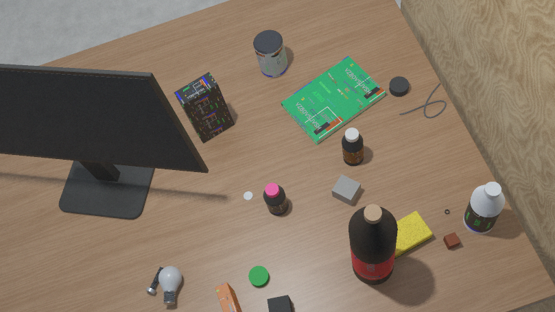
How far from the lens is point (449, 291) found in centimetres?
119.2

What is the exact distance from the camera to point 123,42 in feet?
5.355

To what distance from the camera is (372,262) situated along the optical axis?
107.3 cm

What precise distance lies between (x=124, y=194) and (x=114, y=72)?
1.721ft

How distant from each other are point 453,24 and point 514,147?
0.366 meters

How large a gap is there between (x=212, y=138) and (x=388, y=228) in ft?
1.945

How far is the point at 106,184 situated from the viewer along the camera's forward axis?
1.417 m

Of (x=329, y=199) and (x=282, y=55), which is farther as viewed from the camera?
(x=282, y=55)

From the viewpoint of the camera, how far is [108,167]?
136.3 cm

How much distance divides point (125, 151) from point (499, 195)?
2.508 ft

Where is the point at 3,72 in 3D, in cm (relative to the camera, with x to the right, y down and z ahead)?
(-47.2, -14.4, 99.2)

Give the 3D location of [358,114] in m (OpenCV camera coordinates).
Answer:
(0.199, -0.103, 1.411)

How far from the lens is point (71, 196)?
1417mm

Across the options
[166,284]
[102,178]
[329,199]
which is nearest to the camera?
[166,284]

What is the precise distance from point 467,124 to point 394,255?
0.718 metres

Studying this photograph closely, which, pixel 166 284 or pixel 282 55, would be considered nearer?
pixel 166 284

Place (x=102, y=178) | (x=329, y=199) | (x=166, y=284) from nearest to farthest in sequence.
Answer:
1. (x=166, y=284)
2. (x=329, y=199)
3. (x=102, y=178)

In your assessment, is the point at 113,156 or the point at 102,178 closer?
the point at 113,156

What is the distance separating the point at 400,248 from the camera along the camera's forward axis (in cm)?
122.0

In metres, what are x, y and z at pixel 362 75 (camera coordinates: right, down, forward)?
(0.214, -0.203, 1.444)

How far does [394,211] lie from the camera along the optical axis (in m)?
1.288

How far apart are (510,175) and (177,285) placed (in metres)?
0.894

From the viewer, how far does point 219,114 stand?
138.5 centimetres
